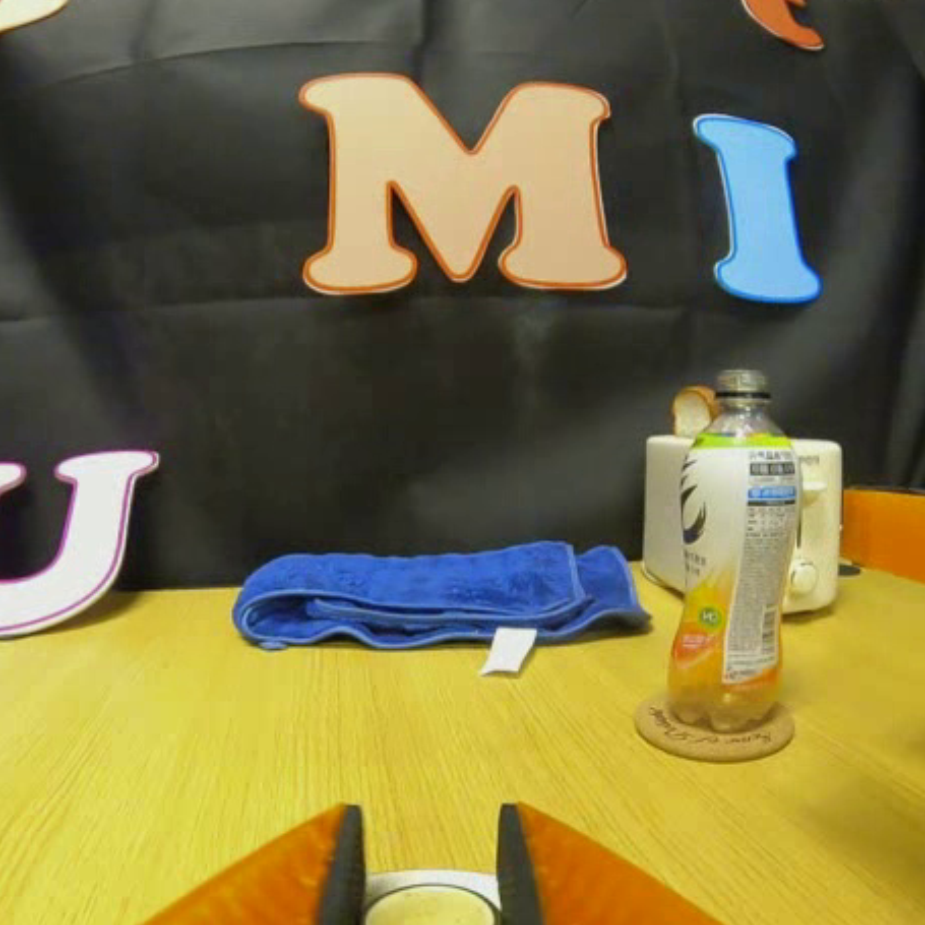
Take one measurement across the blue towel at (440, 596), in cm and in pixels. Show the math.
Real size ≈ 33.6 cm
Edge pixels: (234, 608), (633, 585)
Size in pixels = sqrt((633 - 234)^2 + (608 - 585)^2) = 400 px
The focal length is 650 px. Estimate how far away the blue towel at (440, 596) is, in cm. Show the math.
Depth = focal length * real size / size in pixels = 650 * 33.6 / 400 = 54.6 cm
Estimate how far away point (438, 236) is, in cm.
60.1
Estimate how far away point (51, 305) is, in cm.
60.6
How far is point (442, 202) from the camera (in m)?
0.591
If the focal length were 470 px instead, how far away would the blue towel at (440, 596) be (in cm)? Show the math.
Depth = focal length * real size / size in pixels = 470 * 33.6 / 400 = 39.5 cm
